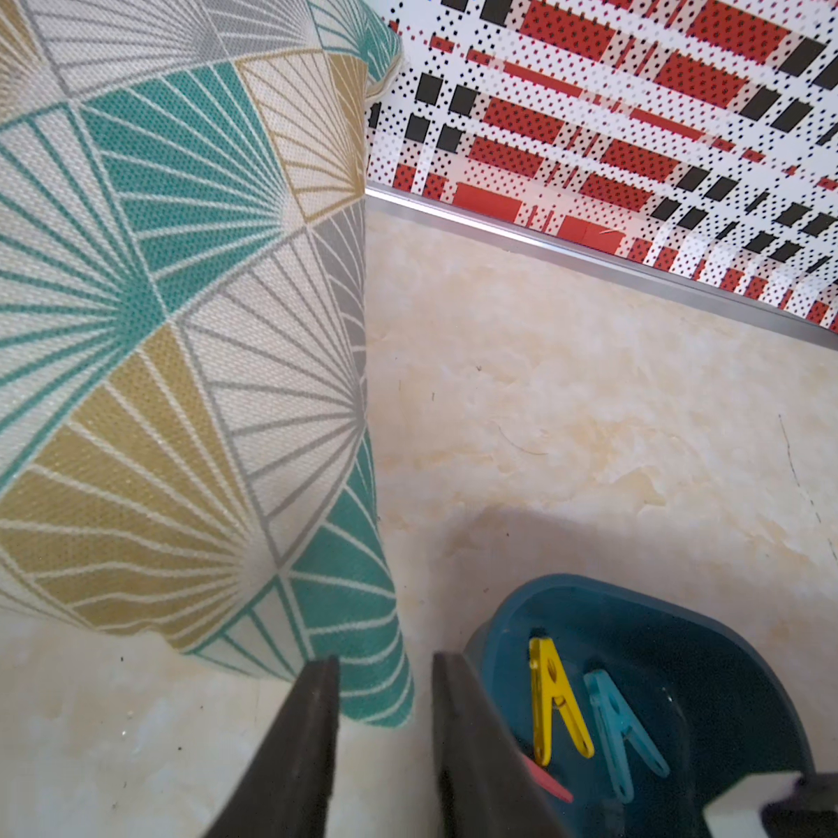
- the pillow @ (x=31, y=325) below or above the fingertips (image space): above
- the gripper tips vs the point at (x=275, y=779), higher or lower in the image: higher
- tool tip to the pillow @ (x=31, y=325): 12.2 centimetres
